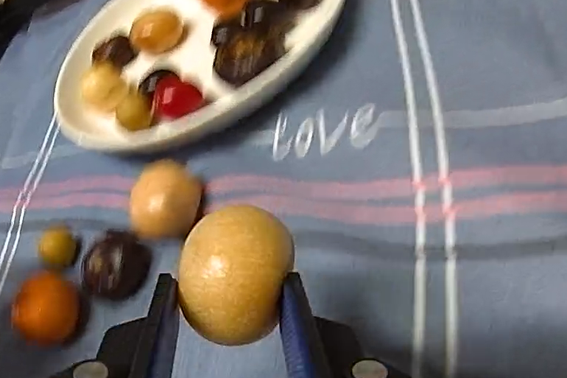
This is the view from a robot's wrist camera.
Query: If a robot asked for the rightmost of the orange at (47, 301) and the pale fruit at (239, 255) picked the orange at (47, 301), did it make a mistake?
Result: yes
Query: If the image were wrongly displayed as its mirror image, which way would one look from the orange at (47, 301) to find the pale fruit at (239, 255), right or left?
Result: left
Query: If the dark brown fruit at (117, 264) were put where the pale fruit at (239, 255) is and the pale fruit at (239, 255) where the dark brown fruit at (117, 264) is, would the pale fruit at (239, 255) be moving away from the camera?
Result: yes
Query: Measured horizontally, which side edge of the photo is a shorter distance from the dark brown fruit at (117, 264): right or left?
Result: left
